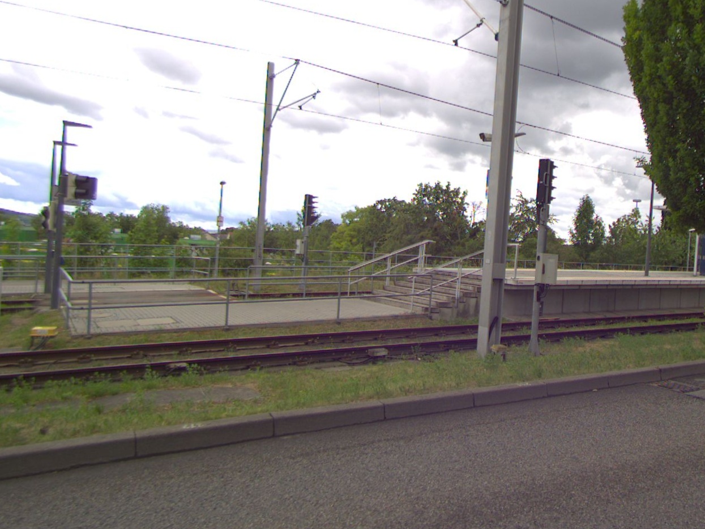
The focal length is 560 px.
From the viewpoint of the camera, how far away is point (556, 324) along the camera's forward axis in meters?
13.4

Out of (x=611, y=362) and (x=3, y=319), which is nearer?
(x=611, y=362)

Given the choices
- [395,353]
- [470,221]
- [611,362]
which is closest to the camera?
[611,362]

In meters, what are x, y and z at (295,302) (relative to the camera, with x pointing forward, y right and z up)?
(14.51, -1.40, -0.92)

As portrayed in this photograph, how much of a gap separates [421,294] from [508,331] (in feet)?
11.9

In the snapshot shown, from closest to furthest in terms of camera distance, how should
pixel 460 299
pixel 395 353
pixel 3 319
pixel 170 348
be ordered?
pixel 170 348 → pixel 395 353 → pixel 3 319 → pixel 460 299

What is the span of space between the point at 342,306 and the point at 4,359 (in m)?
6.82

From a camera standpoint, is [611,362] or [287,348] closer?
[611,362]

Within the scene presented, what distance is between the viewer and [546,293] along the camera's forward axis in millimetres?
15716

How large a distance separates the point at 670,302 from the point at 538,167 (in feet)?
41.2

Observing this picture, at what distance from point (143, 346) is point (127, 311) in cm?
307

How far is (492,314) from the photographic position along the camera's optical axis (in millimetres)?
9264

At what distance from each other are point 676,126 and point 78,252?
2356cm

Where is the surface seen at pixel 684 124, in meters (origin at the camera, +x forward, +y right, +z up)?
(9.28, 5.96, 2.43)

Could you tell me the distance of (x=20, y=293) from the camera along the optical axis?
53.8ft

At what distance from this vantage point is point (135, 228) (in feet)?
86.4

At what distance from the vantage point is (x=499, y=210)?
9357mm

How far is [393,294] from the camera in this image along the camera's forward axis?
619 inches

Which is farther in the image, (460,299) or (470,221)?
(470,221)

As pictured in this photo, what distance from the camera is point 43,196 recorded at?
1603 cm

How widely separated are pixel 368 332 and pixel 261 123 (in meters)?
10.6

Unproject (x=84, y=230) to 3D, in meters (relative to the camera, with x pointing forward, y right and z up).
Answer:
(25.61, -11.27, 1.42)

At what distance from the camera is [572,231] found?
1492 inches
